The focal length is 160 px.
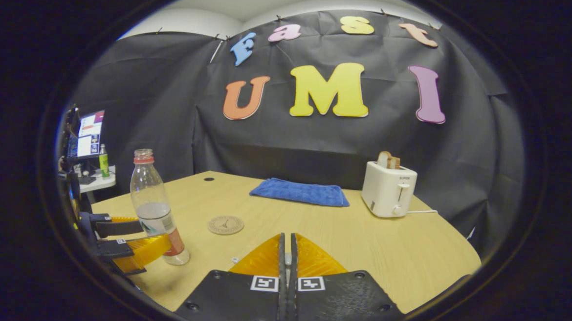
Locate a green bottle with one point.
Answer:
[103, 159]

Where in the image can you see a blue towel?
[298, 191]

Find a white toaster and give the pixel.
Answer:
(388, 189)

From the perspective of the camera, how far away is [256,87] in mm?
792

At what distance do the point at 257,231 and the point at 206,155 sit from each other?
852mm

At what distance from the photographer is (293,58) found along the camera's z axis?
0.677m

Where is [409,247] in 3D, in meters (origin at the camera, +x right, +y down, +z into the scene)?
(0.274, 0.216, 0.208)

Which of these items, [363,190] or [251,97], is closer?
[363,190]

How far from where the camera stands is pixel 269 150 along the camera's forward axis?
2.496 ft

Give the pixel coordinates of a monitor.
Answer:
[91, 133]

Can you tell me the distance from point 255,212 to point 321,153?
15.54 inches

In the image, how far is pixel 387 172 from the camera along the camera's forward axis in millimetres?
356

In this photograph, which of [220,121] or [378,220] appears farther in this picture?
[220,121]

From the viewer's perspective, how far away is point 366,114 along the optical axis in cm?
54.4

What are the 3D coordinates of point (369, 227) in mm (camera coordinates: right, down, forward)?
(219, 199, 331)

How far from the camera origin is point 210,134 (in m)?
0.941

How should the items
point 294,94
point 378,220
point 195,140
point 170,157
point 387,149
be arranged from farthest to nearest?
point 195,140, point 170,157, point 294,94, point 387,149, point 378,220

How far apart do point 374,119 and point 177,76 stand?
4.319 ft

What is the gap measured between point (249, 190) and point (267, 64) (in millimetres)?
804

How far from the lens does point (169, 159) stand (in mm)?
876

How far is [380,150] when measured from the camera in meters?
0.537

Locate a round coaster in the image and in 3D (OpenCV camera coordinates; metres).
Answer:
(226,225), at (-0.149, 0.179, 0.333)
